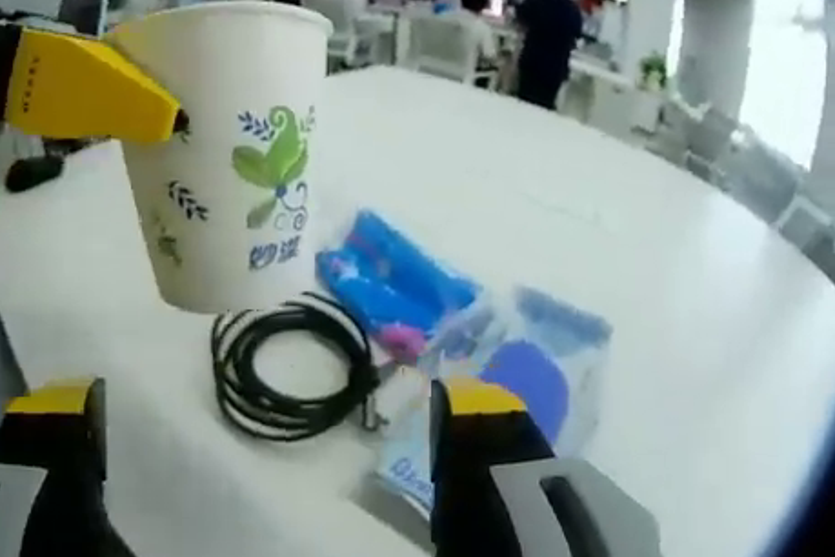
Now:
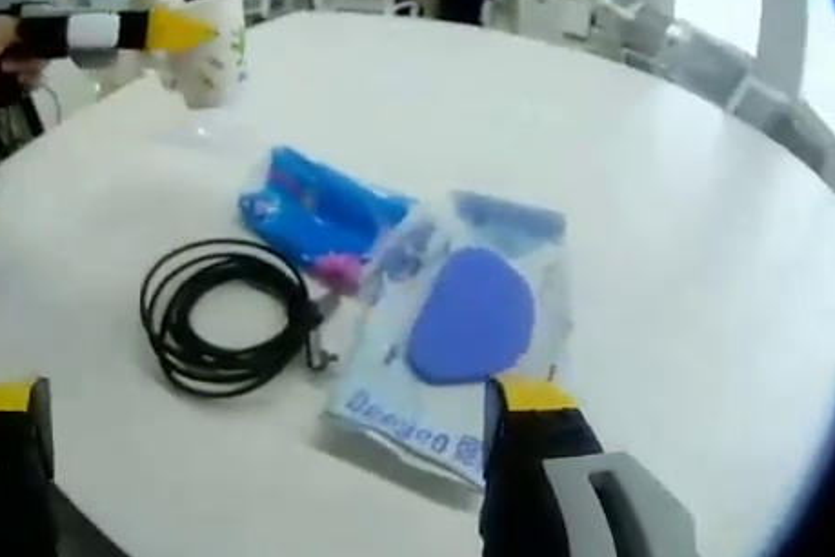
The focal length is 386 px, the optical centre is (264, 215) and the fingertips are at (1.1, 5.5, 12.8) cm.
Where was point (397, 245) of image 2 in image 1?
[458, 327]
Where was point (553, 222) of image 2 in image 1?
[601, 329]
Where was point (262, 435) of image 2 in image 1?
[308, 484]
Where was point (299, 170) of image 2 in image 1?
[379, 235]
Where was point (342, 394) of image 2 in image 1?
[389, 457]
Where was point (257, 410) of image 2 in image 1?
[306, 459]
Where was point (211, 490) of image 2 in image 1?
[248, 525]
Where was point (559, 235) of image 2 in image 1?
[603, 342]
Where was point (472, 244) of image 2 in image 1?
[525, 338]
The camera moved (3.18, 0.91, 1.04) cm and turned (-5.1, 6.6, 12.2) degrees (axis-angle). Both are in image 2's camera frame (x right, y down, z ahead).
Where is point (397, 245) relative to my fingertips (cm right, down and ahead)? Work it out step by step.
Match in image 1: (458, 327)
Lens distortion: too large to triangulate
Depth ≈ 24.7 cm
Right of the camera ≈ 8.9 cm
Down from the camera ≈ 2.1 cm
From the fingertips = (right, down, depth) - fingertips = (8.9, 2.1, 24.7) - (1.1, 5.5, 12.8) = (7.8, -3.4, 11.9) cm
If I closed now, would that point be between the fingertips? no
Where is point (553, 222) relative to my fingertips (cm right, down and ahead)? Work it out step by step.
Match in image 1: (601, 329)
Lens distortion: too large to triangulate
Depth ≈ 22.8 cm
Right of the camera ≈ 21.5 cm
Down from the camera ≈ 0.6 cm
From the fingertips = (right, down, depth) - fingertips = (21.5, 0.6, 22.8) - (1.1, 5.5, 12.8) = (20.4, -4.9, 10.0) cm
If I closed now, would that point be between the fingertips? no
